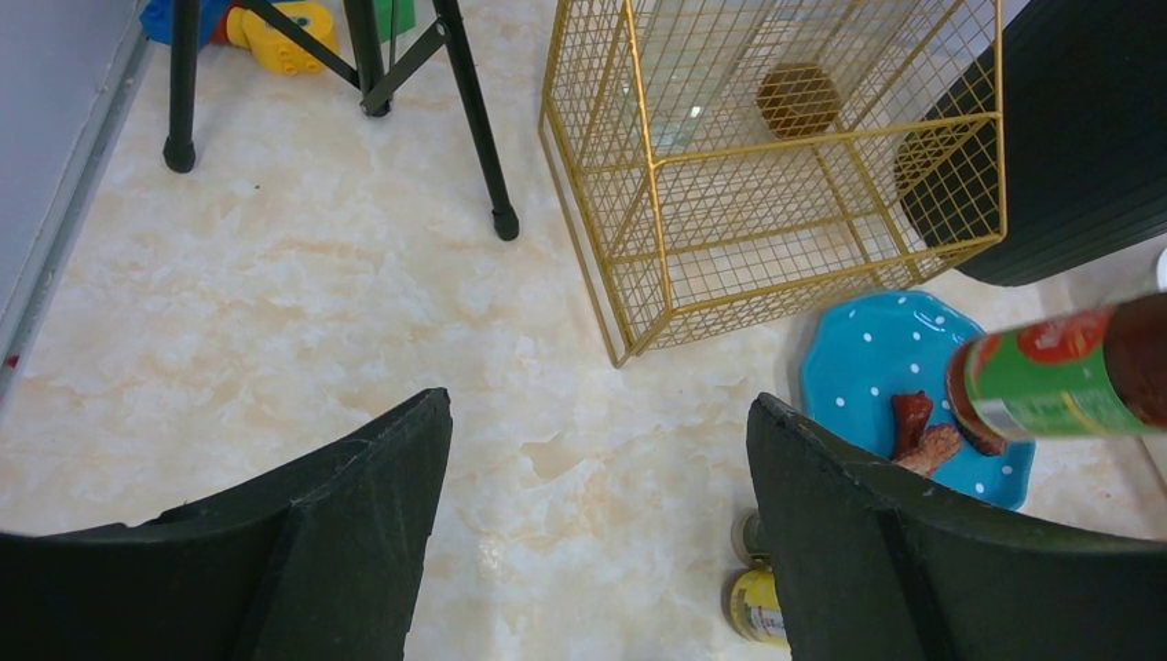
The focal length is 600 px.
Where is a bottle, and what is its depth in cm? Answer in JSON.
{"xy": [1058, 378], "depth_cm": 24.5}
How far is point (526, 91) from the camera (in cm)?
50.4
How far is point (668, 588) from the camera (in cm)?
38.9
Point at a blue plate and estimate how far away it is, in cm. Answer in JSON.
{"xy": [889, 338], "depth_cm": 48.2}
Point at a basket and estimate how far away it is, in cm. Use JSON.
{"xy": [727, 178], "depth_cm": 51.2}
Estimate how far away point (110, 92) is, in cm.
42.8
